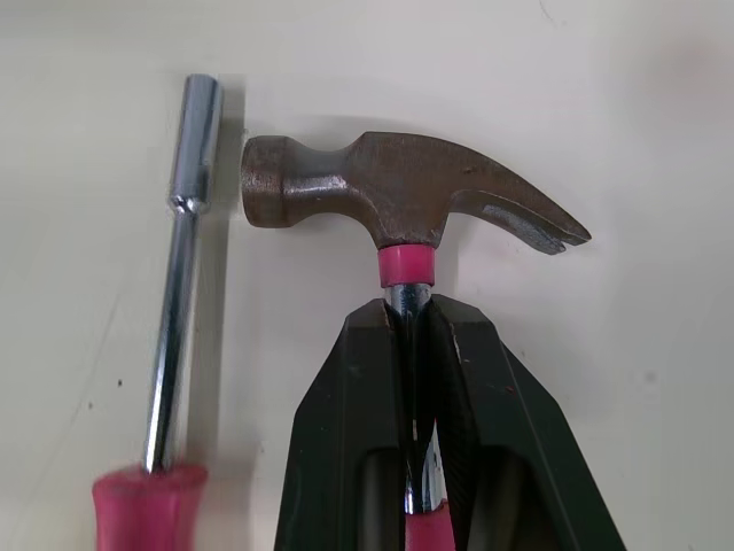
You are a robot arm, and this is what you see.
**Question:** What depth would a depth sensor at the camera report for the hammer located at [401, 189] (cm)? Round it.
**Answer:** Roughly 10 centimeters from the viewpoint.

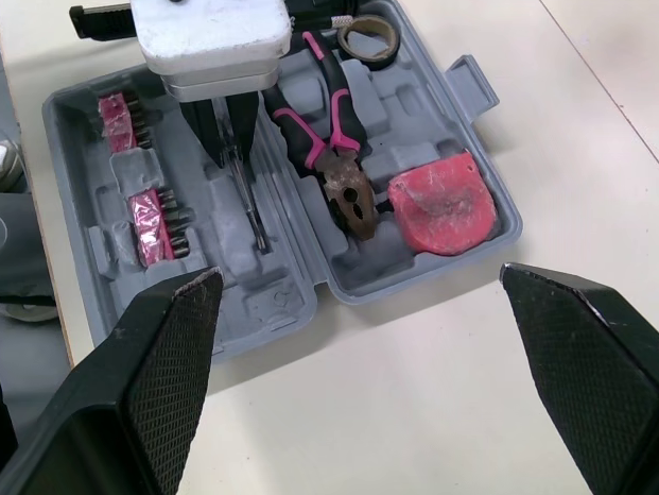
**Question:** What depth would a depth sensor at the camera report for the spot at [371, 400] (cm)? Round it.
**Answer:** Roughly 23 centimeters from the viewpoint.

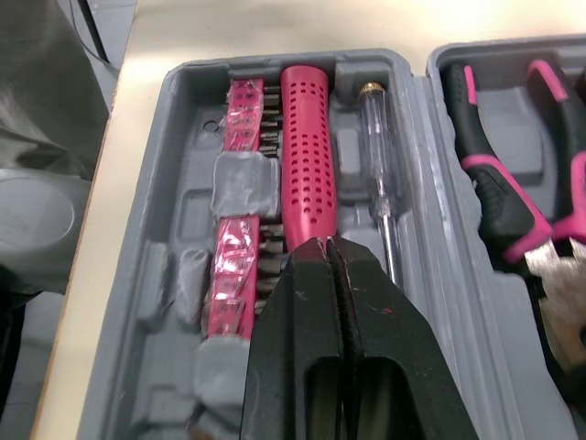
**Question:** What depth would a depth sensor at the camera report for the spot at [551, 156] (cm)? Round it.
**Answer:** Roughly 15 centimeters from the viewpoint.

